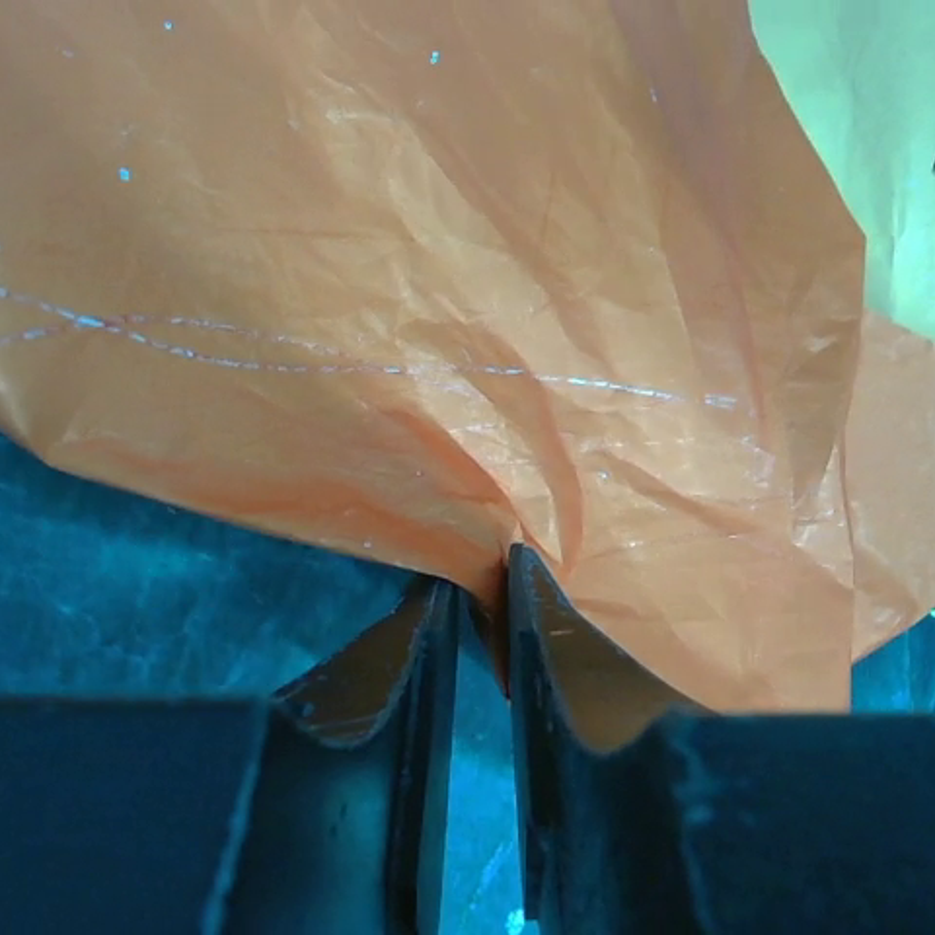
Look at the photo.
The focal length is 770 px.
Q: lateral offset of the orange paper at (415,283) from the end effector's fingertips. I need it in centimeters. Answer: Left: 1.6cm.
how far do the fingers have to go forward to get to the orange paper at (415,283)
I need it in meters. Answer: 0.071m.
